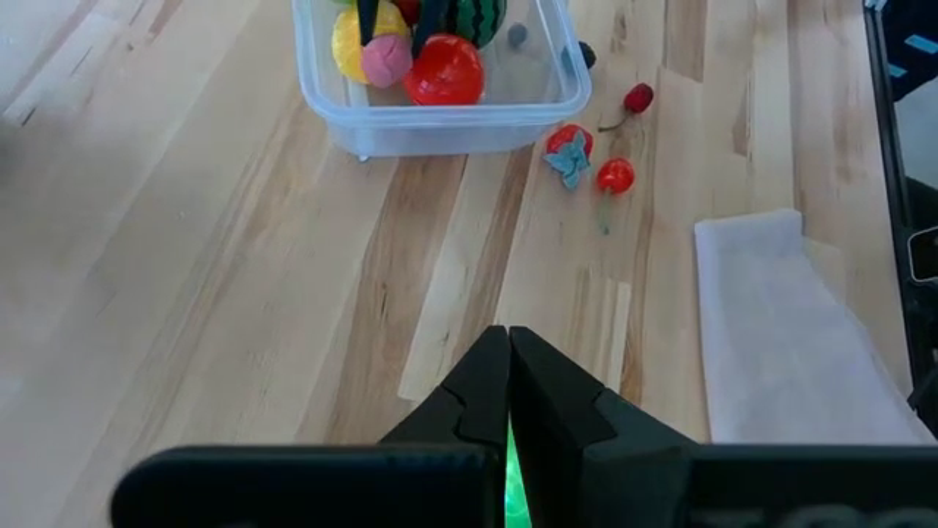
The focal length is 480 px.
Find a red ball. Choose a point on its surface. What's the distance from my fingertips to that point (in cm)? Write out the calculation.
Where the fingertips would meet: at (516, 350), depth: about 11.0 cm
Red ball: at (444, 79), depth: about 30.3 cm
Ahead = object depth - fingertip depth = 30.3 - 11.0 = 19.3 cm
Right of the fingertips: about -2.8 cm
Down from the fingertips: about -13.9 cm
Straight-line distance = sqrt(ahead^2 + right^2 + down^2) = sqrt(19.3^2 + (-2.8)^2 + (-13.9)^2) = 23.9 cm
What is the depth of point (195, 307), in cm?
25.4
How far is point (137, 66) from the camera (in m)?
0.295
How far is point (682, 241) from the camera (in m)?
0.343
